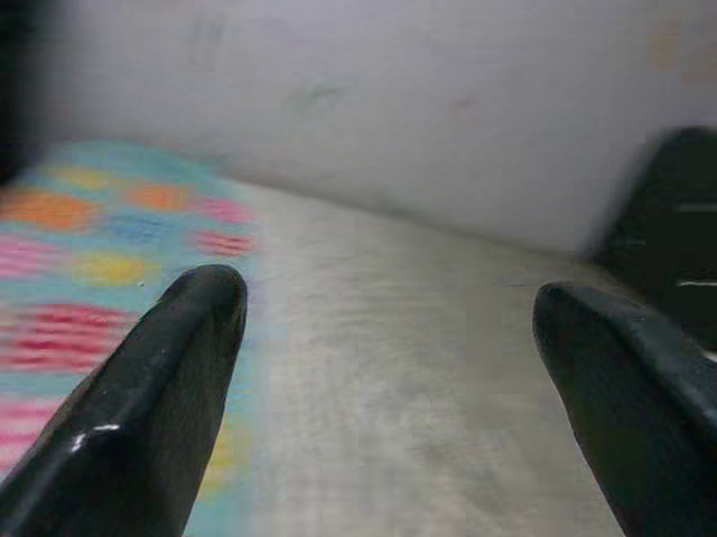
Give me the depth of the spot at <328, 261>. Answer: roughly 102.0 cm
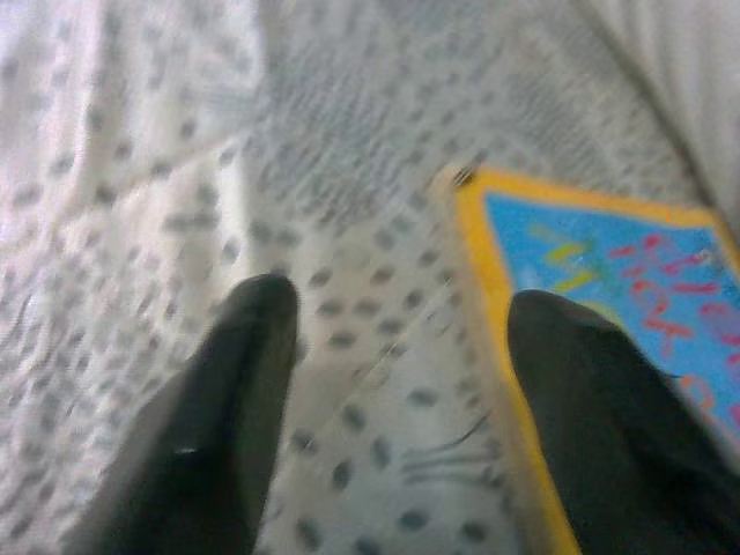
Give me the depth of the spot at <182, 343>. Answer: roughly 12.4 cm
